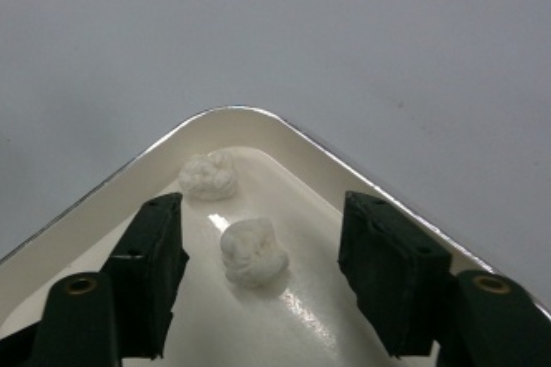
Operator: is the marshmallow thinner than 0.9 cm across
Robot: nope
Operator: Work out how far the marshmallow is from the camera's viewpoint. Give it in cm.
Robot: ~11.3 cm
